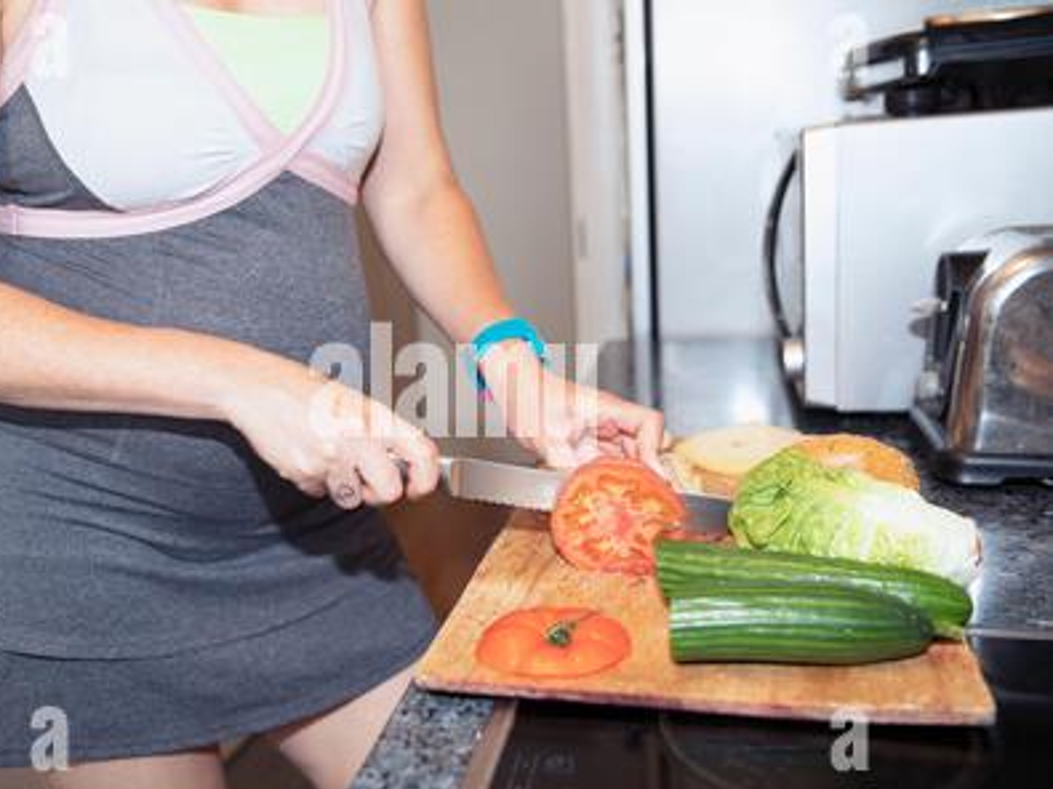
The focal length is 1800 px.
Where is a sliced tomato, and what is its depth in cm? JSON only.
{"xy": [553, 643], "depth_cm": 92.6}
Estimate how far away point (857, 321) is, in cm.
138.3
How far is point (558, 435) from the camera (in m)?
1.168
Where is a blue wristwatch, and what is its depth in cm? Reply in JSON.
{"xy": [499, 337], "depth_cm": 120.8}
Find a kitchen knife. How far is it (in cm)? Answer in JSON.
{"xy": [547, 489], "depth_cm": 109.1}
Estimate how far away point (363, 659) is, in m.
1.211
